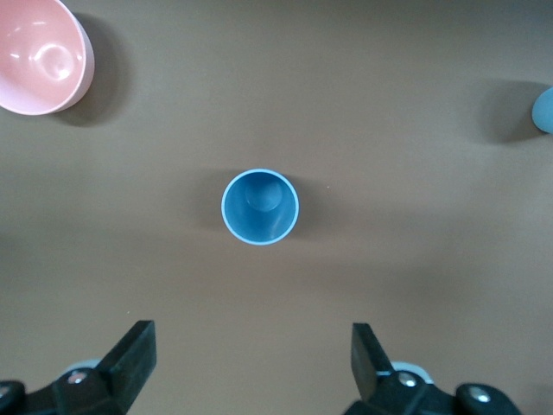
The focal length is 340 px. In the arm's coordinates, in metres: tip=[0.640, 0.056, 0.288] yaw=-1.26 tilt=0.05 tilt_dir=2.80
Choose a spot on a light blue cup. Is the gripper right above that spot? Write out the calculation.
Light blue cup: pixel (260, 205)
Spot straight below the gripper: (272, 236)
Offset right in the image ≈ -0.020 m
Offset up in the image ≈ 0.020 m
Image right, in the arm's axes = (cos(yaw), sin(yaw)) = (cos(-1.26), sin(-1.26)) = (0.306, -0.952)
Image up, in the arm's axes = (-sin(yaw), cos(yaw)) = (0.952, 0.306)
Move = offset right × image right + offset up × image up = -0.020 × (0.306, -0.952) + 0.020 × (0.952, 0.306) = (0.013, 0.025) m
New position = tip + move = (0.640, 0.056) + (0.013, 0.025) = (0.653, 0.081) m
Distance to move = √(0.013² + 0.025²) = 0.028 m
Lined up (within 0.02 m)? 0.028 ≥ 0.02, so no
